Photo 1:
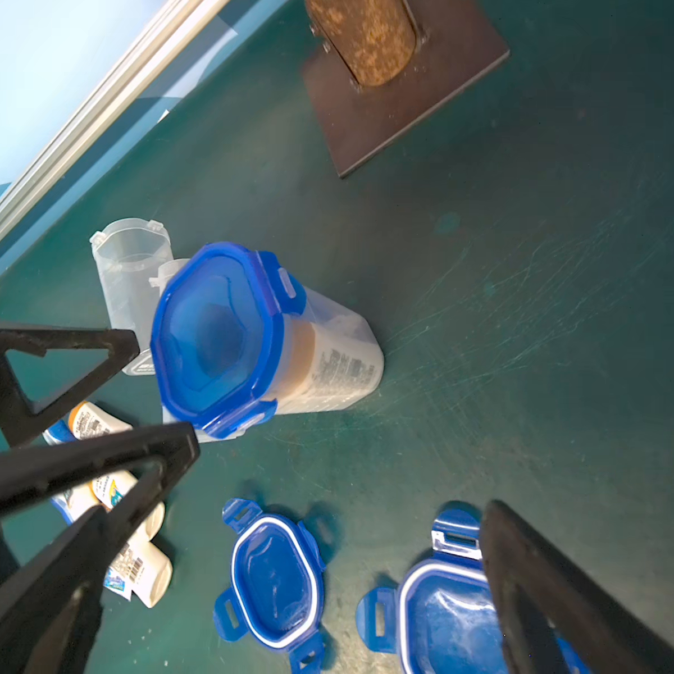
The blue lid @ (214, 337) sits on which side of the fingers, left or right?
Left, as far as I can tell.

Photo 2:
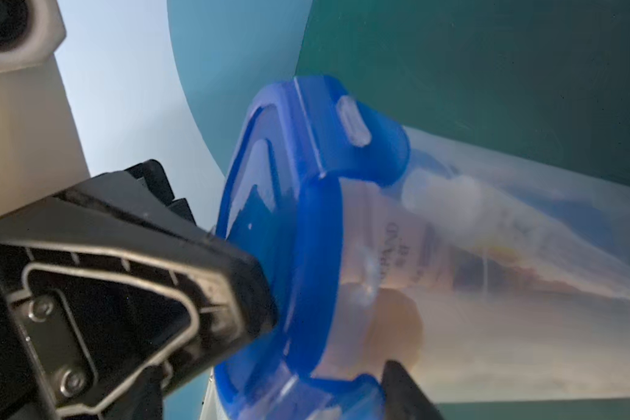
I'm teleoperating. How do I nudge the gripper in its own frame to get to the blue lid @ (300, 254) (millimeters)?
Go 7 millimetres to the right, 33 millimetres up and 6 millimetres forward.

